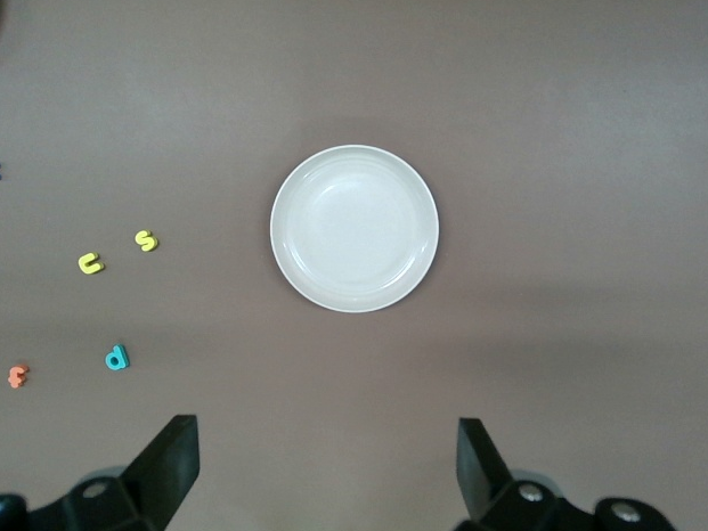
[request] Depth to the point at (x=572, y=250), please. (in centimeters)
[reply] 54.0 cm.
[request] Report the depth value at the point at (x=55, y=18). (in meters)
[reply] 0.511 m.
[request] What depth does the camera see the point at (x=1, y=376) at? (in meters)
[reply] 0.594 m.
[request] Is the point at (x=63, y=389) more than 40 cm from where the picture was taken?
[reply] Yes.
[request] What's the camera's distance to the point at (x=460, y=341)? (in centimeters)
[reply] 56.5 cm.
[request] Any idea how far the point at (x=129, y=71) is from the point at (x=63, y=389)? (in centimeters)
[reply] 42.3 cm.
